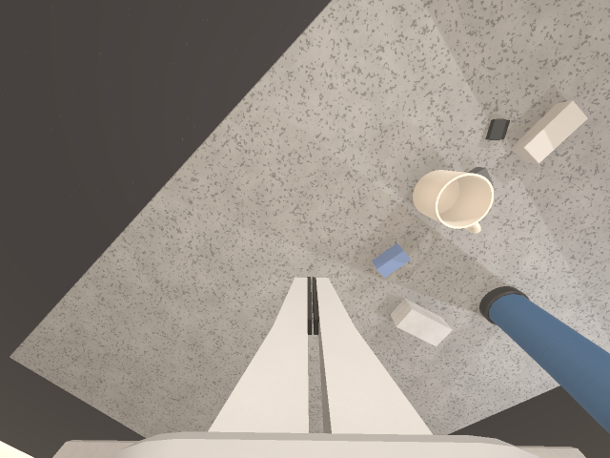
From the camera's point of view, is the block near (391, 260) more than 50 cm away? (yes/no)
No.
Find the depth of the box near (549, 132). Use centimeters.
About 33.7 cm.
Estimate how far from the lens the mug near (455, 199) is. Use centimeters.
About 39.6 cm.
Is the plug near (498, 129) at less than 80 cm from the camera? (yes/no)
Yes.
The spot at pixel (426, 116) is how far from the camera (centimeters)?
About 35.6 cm.
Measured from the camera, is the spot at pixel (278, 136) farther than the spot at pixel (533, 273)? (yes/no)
No.
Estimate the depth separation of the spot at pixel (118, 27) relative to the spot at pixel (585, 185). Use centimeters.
About 70.3 cm.
